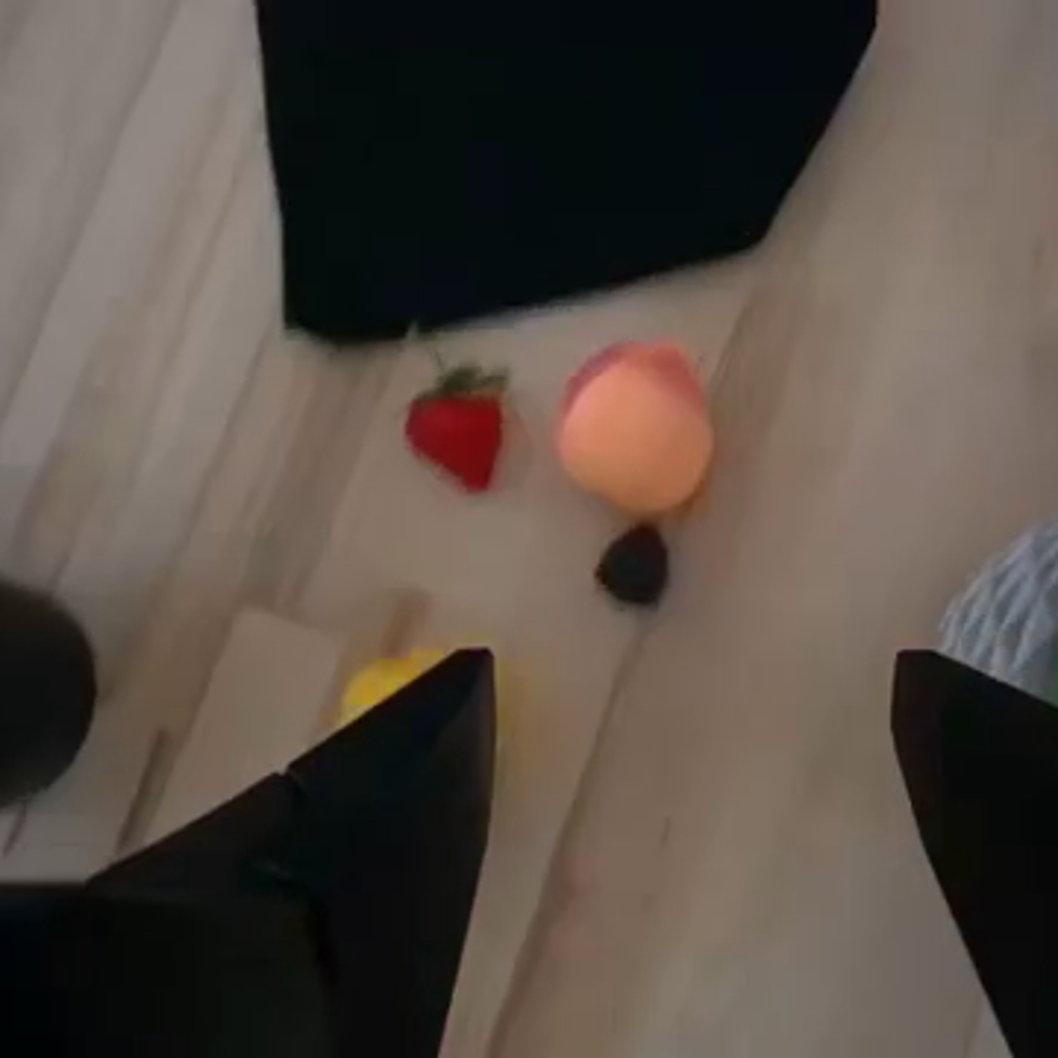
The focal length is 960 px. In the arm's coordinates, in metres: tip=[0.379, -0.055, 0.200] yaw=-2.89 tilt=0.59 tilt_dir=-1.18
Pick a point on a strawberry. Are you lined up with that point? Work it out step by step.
Strawberry: at (454, 415)
Going straight down, the gripper lands at: (709, 741)
Error right in the image ≈ -0.078 m
Error up in the image ≈ 0.102 m
Image right, in the arm's axes = (cos(yaw), sin(yaw)) = (cos(-2.89), sin(-2.89)) = (-0.969, -0.249)
Image up, in the arm's axes = (-sin(yaw), cos(yaw)) = (0.249, -0.969)
Move = error right · image right + error up · image up = -0.078 · (-0.969, -0.249) + 0.102 · (0.249, -0.969) = (0.101, -0.079) m
Goal = tip + move = (0.379, -0.055) + (0.101, -0.079) = (0.480, -0.134) m
Length of the move = √(0.101² + (-0.079)²) = 0.128 m
Lined up (within 0.02 m)? 0.128 ≥ 0.02, so no
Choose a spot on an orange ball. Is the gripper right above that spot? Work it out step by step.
Orange ball: at (639, 424)
Going straight down, the gripper lands at: (709, 741)
Error right in the image ≈ -0.018 m
Error up in the image ≈ 0.090 m
Image right, in the arm's axes = (cos(yaw), sin(yaw)) = (cos(-2.89), sin(-2.89)) = (-0.969, -0.249)
Image up, in the arm's axes = (-sin(yaw), cos(yaw)) = (0.249, -0.969)
Move = error right · image right + error up · image up = -0.018 · (-0.969, -0.249) + 0.090 · (0.249, -0.969) = (0.040, -0.083) m
Goal = tip + move = (0.379, -0.055) + (0.040, -0.083) = (0.419, -0.138) m
Length of the move = √(0.040² + (-0.083)²) = 0.092 m
Lined up (within 0.02 m)? 0.092 ≥ 0.02, so no
